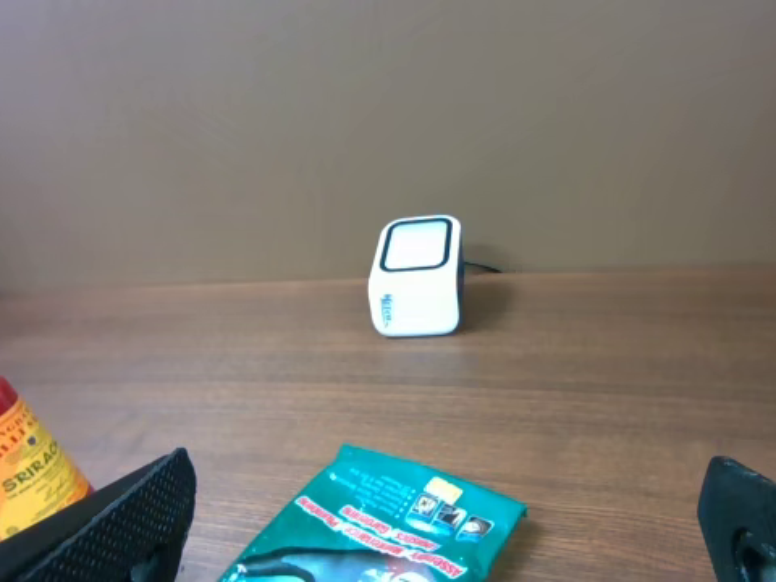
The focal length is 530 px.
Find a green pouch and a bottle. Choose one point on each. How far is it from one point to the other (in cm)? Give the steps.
Green pouch: at (385, 522), depth ≈ 30.2 cm
Bottle: at (8, 479), depth ≈ 27.0 cm
Gap in the image plane ≈ 19.5 cm
Depth gap = 30.2 − 27.0 = 3.2 cm
Straight-line distance = √(gap in the image plane² + depth gap²) = √(19.5² + 3.2²) = 19.8 cm
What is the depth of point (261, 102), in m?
0.61
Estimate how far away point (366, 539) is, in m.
0.29
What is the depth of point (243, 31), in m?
0.58
